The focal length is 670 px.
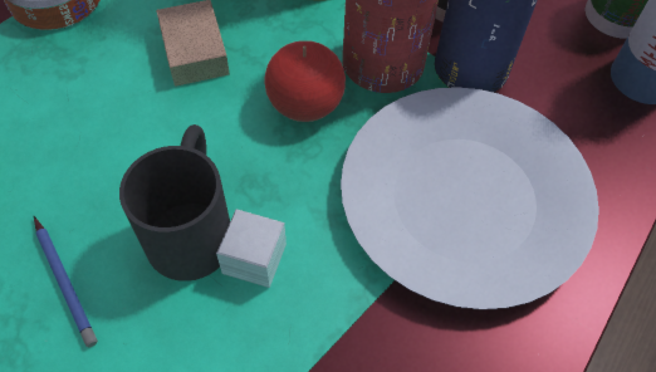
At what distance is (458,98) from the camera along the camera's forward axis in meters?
0.558

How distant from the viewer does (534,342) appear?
0.471 meters

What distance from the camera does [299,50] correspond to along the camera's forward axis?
0.524 metres

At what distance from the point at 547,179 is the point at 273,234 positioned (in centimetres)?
22.3

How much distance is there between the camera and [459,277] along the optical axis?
482 millimetres

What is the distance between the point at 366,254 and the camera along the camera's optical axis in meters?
0.501

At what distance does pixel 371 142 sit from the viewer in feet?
1.754

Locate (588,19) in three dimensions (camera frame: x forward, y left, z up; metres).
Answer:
(0.633, -0.247, 0.158)

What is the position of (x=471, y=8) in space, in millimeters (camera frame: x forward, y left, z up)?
(499, -108, 133)

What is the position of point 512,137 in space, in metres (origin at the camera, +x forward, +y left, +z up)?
(0.547, -0.151, 0.040)

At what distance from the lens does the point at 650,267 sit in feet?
4.757

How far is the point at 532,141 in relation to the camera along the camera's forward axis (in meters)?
0.542

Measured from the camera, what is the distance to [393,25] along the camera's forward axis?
50.5 cm
